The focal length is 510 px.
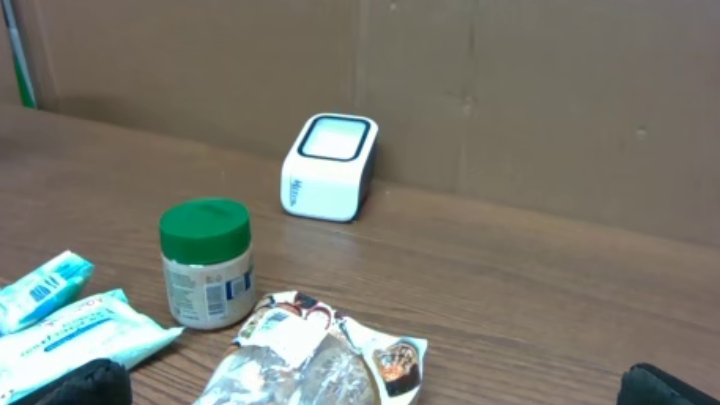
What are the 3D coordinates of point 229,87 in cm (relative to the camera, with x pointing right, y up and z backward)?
(-19.1, 16.9, -75.6)

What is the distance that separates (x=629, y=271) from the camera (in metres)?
0.49

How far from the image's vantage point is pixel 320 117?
2.039 ft

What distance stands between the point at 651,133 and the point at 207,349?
18.81 inches

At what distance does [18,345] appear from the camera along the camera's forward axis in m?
0.34

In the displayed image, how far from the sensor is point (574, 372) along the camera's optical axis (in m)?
0.36

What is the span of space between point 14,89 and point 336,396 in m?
1.02

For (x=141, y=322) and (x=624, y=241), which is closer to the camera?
(x=141, y=322)

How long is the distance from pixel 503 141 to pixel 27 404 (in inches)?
22.73

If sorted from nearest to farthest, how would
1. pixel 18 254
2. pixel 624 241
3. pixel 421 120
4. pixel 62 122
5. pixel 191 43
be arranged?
pixel 18 254
pixel 624 241
pixel 421 120
pixel 191 43
pixel 62 122

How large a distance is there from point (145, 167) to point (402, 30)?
38.7cm

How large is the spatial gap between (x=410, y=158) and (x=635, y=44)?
0.934 ft

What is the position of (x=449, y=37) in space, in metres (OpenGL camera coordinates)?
(0.103, 0.190, -0.583)

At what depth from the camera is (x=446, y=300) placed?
0.44m

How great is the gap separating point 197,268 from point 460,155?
0.37 m

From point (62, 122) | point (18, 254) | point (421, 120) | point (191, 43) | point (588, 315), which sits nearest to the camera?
point (588, 315)

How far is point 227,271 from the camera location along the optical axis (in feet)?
1.23

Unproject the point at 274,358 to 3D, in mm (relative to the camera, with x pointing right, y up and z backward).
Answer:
(-54, -99, -326)

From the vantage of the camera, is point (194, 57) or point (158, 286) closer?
point (158, 286)

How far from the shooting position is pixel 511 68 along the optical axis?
565 millimetres

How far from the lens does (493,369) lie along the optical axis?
36.4cm

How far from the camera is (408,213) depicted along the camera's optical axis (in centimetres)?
59.5
